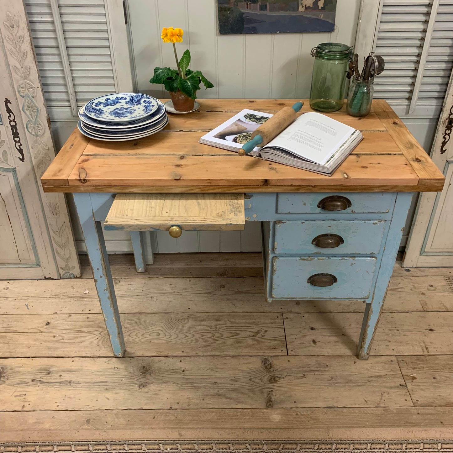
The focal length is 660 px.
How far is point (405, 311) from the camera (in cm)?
236.7
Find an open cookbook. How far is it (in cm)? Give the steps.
Position in the image: (292, 142)
Edge pixels: (203, 136), (355, 145)
Size in pixels = sqrt((355 - 203)**2 + (145 - 136)**2) = 152 px
Physical size ~ 42.9 cm
Depth = focal length * physical size / size in pixels = 660 * 42.9 / 152 = 186.3 cm
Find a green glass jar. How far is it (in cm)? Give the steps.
Position in the image: (329, 76)
Edge pixels: (324, 111), (333, 42)
Size in pixels = sqrt((333 - 324)**2 + (111 - 42)**2) = 70 px
Physical size ~ 21.6 cm
Depth = focal length * physical size / size in pixels = 660 * 21.6 / 70 = 203.7 cm
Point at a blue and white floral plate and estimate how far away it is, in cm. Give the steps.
Position in the image: (120, 137)
Edge pixels: (83, 134), (167, 123)
Size in pixels = sqrt((167 - 83)**2 + (134 - 123)**2) = 85 px
Physical size ~ 24.4 cm
Depth = focal length * physical size / size in pixels = 660 * 24.4 / 85 = 189.5 cm
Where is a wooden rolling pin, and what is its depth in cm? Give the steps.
Position in the image: (271, 128)
Edge pixels: (239, 155), (302, 102)
Size in pixels = sqrt((302 - 239)**2 + (155 - 102)**2) = 82 px
Physical size ~ 23.0 cm
Depth = focal length * physical size / size in pixels = 660 * 23.0 / 82 = 185.1 cm
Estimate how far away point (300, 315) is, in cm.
235.4
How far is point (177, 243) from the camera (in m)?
2.600
